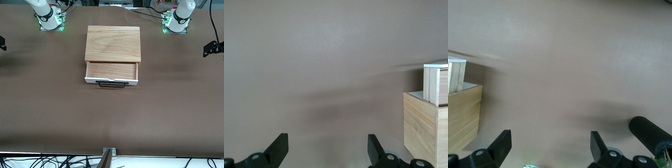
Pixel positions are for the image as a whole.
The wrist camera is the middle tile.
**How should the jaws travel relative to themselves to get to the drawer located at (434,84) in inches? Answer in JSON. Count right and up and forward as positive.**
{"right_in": 12.4, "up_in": 1.7, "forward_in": 10.3}

